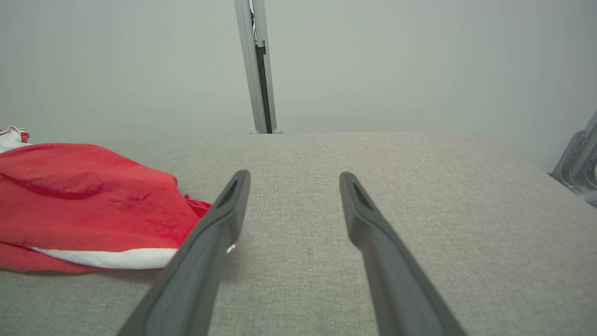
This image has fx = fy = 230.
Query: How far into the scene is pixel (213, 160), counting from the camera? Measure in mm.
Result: Roughly 345 mm.
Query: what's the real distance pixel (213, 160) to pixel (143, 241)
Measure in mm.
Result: Straight line: 169 mm.
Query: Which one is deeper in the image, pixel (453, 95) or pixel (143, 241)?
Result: My answer is pixel (453, 95).
